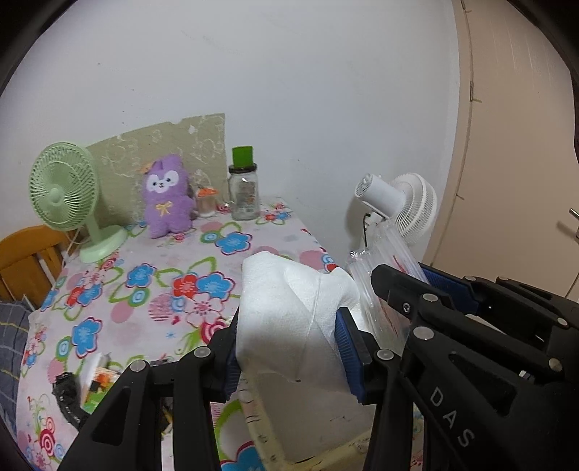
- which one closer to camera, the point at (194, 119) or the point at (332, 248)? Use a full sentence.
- Between the point at (194, 119) and the point at (332, 248), the one more in the foreground is the point at (194, 119).
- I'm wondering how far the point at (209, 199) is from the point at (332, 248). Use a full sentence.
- The 3D distance between the point at (332, 248) and the point at (209, 199) comes to 0.542 m.
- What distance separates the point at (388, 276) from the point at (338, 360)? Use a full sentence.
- The distance of the point at (388, 276) from the point at (338, 360) is about 0.049 m.
